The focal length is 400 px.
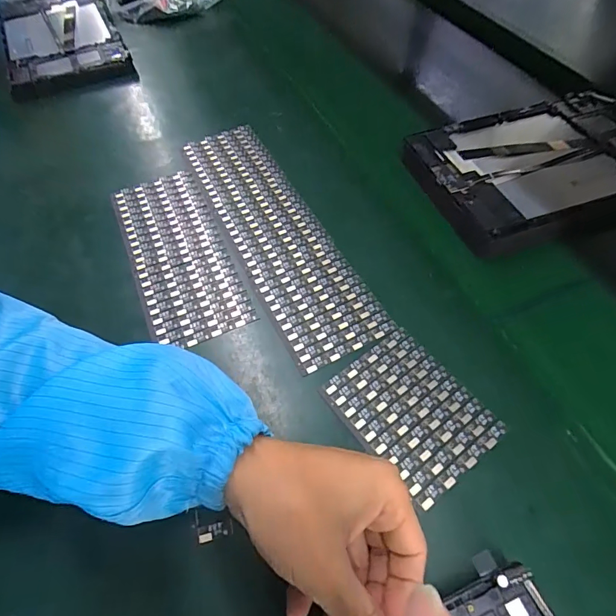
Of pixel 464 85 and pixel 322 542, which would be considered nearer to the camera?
pixel 322 542

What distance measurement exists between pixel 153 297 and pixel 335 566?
23.7 cm

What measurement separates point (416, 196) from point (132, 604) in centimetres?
36.9

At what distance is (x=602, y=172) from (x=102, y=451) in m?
0.481

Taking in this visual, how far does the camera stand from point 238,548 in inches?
9.55

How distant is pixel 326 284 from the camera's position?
33.6 cm

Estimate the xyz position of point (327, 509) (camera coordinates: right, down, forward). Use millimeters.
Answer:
(8, 92, 188)

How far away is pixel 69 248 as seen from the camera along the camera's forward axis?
35.2cm

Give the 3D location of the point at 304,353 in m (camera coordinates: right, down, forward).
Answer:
(-0.004, 0.034, 0.305)

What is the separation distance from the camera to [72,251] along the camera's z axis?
0.350m

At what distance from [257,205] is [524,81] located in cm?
79.6

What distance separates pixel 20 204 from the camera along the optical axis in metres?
0.396

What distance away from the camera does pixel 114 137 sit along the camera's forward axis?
17.69 inches

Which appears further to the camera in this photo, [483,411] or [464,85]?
[464,85]

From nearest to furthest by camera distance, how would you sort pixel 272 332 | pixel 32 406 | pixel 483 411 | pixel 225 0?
pixel 32 406
pixel 483 411
pixel 272 332
pixel 225 0

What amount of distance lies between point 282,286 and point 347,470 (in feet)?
0.555

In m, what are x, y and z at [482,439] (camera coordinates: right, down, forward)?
(0.115, 0.087, 0.276)

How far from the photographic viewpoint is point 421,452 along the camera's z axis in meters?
0.271

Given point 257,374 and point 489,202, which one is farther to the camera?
point 489,202

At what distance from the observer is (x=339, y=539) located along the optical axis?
185 millimetres

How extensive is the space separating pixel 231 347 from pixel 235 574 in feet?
0.471

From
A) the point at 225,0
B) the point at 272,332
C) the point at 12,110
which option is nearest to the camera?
the point at 272,332

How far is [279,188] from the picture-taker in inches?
15.47
